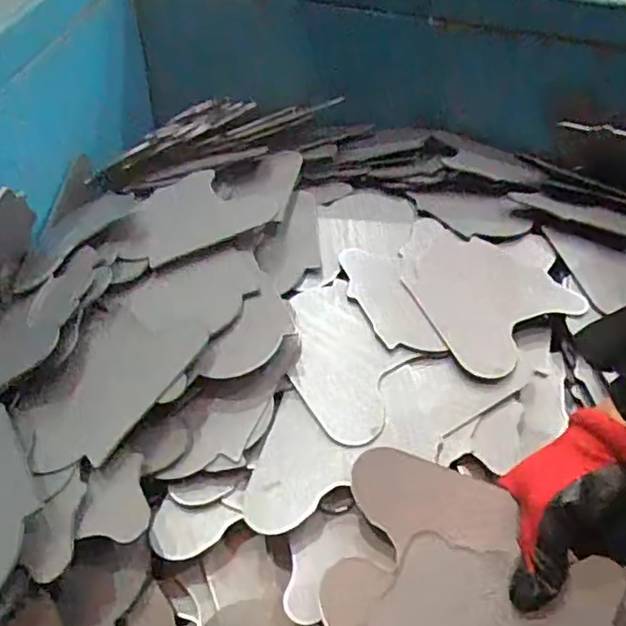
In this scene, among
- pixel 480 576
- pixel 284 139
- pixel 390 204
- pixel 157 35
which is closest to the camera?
pixel 480 576

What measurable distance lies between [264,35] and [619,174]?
480 mm

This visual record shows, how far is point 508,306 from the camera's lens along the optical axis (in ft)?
1.727

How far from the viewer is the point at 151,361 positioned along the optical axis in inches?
18.34

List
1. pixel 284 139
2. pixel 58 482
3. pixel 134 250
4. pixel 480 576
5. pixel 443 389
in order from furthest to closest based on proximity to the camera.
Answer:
1. pixel 284 139
2. pixel 134 250
3. pixel 443 389
4. pixel 58 482
5. pixel 480 576

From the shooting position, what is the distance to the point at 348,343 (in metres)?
0.505

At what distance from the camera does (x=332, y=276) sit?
569 millimetres

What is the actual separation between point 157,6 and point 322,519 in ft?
2.125

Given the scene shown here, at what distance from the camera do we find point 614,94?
654 millimetres

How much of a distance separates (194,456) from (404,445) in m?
0.149

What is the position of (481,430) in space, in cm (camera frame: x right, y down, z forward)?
(11.9, 8.3, 44.5)

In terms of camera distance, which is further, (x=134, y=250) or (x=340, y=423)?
(x=134, y=250)

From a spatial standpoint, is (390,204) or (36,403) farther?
(390,204)

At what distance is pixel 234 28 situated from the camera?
32.59 inches

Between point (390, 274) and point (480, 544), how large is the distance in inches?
9.87

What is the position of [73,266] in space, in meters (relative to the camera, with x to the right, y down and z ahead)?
(-0.208, -0.040, 0.546)

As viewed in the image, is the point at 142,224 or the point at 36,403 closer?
the point at 36,403

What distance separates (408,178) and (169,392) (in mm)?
379

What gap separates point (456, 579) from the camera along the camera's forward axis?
0.376 meters

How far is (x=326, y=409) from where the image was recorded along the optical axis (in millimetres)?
462

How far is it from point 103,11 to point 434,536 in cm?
66.4

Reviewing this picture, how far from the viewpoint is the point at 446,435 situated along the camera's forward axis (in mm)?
443

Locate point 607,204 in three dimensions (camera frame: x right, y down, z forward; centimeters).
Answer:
(29.2, -10.8, 62.3)
